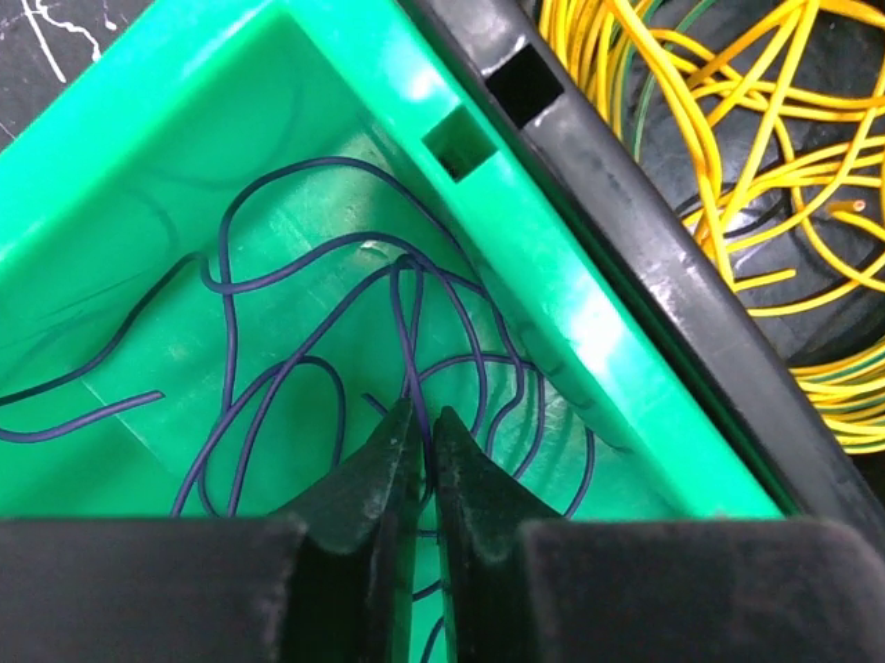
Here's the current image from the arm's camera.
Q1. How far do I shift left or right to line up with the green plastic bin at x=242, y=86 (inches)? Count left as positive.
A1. 0.9

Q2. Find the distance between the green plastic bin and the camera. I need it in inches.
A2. 3.0

